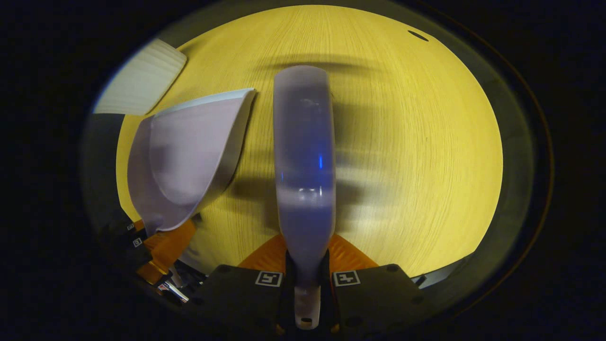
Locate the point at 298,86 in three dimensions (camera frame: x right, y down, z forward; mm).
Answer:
(-3, -59, 76)

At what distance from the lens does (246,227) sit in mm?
151

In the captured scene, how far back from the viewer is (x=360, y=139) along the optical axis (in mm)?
122

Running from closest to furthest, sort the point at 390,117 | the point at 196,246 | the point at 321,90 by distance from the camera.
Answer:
the point at 321,90
the point at 390,117
the point at 196,246

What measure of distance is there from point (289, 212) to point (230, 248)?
0.143m

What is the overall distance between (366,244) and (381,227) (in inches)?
1.10

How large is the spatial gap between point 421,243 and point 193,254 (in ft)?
1.165

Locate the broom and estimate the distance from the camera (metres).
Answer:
(304, 156), 0.081 metres

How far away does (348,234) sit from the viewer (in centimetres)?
13.7

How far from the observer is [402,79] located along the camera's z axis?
0.105 meters

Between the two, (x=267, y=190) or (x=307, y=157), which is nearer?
(x=307, y=157)

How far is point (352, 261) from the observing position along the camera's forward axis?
0.083m

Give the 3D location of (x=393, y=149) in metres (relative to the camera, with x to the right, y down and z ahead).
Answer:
(0.081, -0.025, 0.120)

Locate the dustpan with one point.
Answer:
(184, 151)

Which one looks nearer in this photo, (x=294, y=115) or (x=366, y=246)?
(x=294, y=115)

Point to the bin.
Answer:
(142, 80)

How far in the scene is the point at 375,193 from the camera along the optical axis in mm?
128

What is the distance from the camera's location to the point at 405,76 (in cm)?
10.3

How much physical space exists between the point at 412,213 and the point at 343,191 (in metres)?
0.085

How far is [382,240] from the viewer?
0.440 feet
